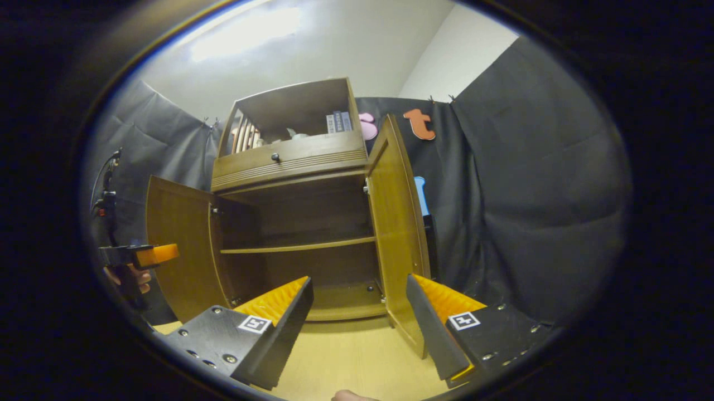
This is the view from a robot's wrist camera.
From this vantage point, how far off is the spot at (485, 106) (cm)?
74.3 cm
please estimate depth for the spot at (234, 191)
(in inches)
19.8 in
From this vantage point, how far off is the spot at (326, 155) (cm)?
52.8 cm
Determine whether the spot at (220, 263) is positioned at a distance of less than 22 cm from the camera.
no
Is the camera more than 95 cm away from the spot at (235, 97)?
yes
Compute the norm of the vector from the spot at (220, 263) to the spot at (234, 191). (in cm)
29.4 cm
